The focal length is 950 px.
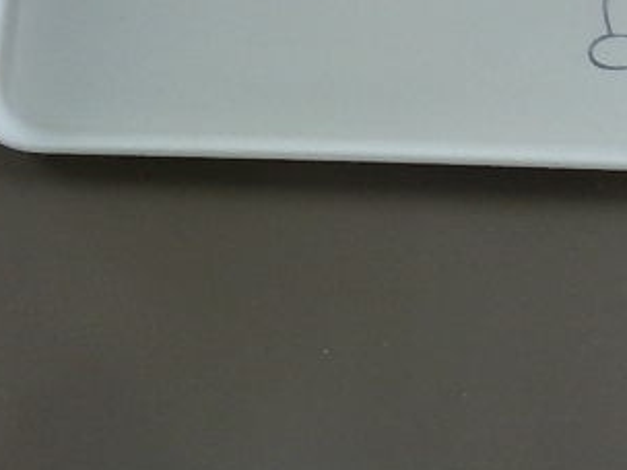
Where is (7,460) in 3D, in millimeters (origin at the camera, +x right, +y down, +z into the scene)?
(-100, 74, 326)

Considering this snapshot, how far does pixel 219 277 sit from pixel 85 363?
5.3cm

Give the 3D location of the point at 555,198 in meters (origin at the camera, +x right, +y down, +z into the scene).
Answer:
(0.078, -0.012, 0.303)

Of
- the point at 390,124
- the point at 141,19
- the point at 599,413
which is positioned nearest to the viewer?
the point at 599,413

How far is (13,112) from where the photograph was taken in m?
0.340

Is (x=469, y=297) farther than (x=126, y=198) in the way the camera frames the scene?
No

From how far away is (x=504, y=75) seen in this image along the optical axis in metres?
0.311

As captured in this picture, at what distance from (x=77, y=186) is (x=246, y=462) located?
0.111m

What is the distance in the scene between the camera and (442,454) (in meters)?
0.299

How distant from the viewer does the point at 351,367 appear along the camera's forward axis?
308mm

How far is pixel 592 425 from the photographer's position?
291 mm

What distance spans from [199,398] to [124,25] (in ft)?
0.437

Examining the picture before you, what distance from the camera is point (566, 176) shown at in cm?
30.3

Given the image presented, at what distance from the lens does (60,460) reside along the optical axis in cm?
32.2

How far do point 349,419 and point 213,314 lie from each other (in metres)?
0.057

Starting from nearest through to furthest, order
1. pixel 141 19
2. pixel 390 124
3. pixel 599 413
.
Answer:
pixel 599 413 → pixel 390 124 → pixel 141 19

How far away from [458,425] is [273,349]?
64mm

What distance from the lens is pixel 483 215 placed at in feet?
1.006

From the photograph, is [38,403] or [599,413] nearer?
[599,413]

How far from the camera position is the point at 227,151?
0.316 metres

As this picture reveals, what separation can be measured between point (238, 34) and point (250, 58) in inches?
0.41

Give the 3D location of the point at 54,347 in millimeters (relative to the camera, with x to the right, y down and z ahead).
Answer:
(-86, 37, 328)

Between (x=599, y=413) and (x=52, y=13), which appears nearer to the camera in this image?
(x=599, y=413)
